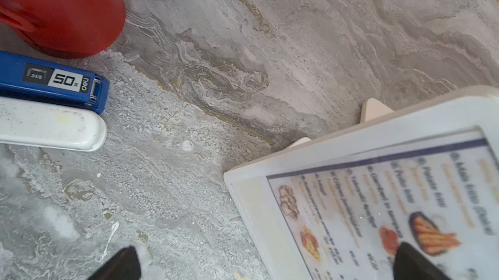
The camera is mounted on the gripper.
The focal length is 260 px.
With +z pointing forward from the camera, does the old menu at (428, 194) have the greater z coordinate compared with the red pencil cup at (58, 0)? Answer: no
Which side of the red pencil cup at (58, 0) would you tap to send it away from the middle of the picture, left or right? Answer: right
With y measured upward from the image's bottom edge, is the y of the old menu at (428, 194) less than the y of the red pencil cup at (58, 0)? Answer: yes
Would the red pencil cup at (58, 0) get closer to the centre if the camera's view shifted right? Answer: no
Sorting items by how far they are from the camera, farthest first, does the red pencil cup at (58, 0) come after the old menu at (428, 194)? Answer: no
